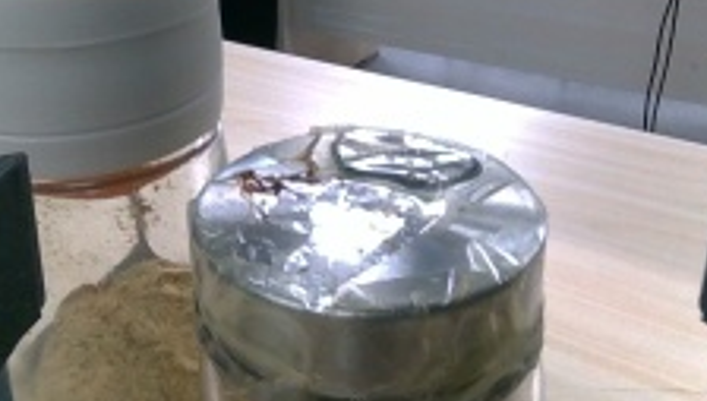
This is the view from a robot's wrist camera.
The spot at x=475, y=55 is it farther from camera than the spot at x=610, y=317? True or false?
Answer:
True
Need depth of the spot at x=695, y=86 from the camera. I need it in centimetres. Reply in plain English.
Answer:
Approximately 140.1 cm.
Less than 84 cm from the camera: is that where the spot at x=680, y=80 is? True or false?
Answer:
False
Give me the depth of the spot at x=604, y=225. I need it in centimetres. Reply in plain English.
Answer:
The camera is 36.6 cm from the spot at x=604, y=225.
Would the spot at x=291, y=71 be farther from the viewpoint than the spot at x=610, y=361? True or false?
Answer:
True
